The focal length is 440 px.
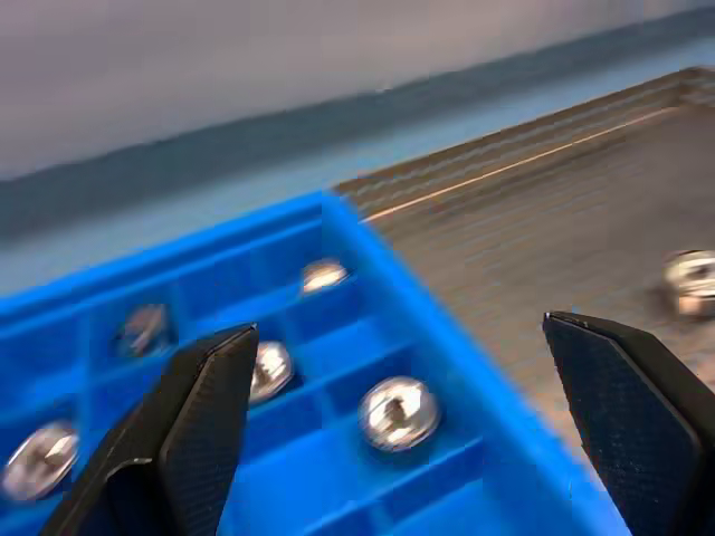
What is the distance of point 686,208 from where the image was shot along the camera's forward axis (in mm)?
335

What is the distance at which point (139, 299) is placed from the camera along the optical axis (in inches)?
10.13

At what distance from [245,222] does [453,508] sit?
0.19 m

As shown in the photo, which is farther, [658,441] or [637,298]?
[637,298]

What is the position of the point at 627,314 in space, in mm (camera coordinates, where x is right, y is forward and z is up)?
(165, 268, -26)

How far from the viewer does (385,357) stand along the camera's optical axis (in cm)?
21.7

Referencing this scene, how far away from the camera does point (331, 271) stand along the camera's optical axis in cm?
27.6

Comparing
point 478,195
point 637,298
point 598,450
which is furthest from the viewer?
point 478,195

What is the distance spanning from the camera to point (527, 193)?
1.223 ft

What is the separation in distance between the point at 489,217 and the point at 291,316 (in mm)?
191

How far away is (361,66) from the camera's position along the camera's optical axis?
51.1 centimetres

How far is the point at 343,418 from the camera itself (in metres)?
0.23

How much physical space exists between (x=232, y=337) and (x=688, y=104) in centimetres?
55.8

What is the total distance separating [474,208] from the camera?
364mm

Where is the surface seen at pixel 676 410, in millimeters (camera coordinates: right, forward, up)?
(46, 63, -20)

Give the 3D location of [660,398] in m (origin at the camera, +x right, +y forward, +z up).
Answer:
(0.045, 0.066, -0.019)

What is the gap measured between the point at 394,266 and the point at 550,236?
153 mm

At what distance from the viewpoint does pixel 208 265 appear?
0.27 metres

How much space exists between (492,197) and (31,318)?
336 mm

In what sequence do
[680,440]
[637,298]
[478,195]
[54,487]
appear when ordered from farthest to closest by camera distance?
[478,195], [637,298], [54,487], [680,440]

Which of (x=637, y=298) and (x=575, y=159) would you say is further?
(x=575, y=159)

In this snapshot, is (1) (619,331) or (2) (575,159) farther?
(2) (575,159)

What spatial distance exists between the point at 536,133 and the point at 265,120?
11.67 inches
